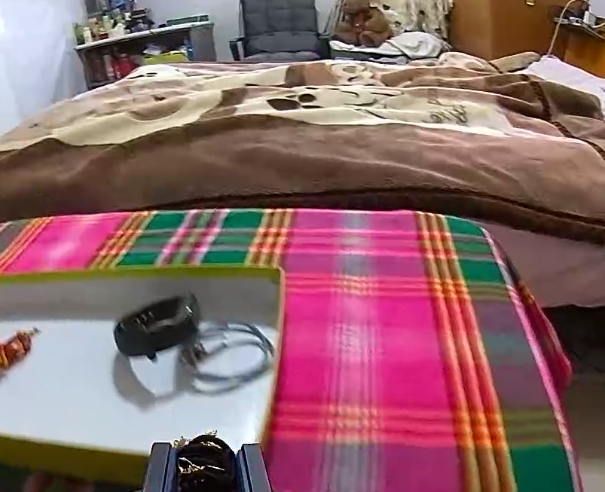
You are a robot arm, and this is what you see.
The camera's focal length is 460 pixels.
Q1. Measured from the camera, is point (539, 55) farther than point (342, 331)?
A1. yes

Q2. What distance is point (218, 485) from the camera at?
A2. 108 mm

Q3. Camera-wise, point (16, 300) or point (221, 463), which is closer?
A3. point (221, 463)

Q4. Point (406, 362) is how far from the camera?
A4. 267 mm

